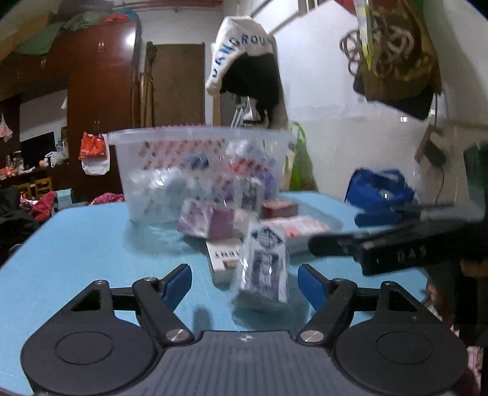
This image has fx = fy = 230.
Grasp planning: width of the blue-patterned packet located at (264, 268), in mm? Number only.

36

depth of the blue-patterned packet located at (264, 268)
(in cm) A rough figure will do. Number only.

15

